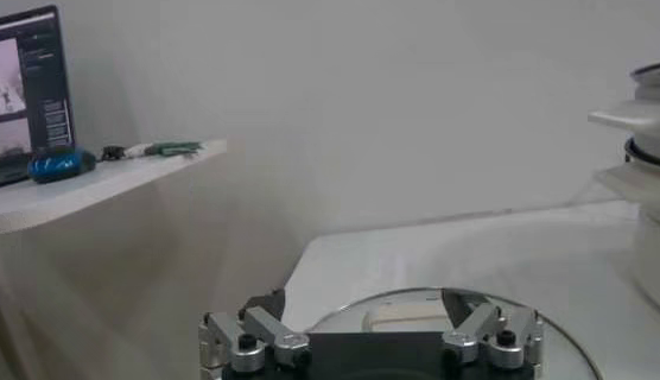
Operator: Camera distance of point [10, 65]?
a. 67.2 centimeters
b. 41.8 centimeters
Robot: a. 67.2 centimeters
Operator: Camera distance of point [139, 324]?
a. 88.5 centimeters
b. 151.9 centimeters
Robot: a. 88.5 centimeters
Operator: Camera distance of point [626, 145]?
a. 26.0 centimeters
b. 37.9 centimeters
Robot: b. 37.9 centimeters
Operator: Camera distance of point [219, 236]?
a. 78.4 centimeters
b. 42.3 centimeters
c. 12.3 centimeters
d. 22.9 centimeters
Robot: a. 78.4 centimeters
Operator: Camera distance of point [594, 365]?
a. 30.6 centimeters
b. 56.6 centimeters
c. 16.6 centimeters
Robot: a. 30.6 centimeters
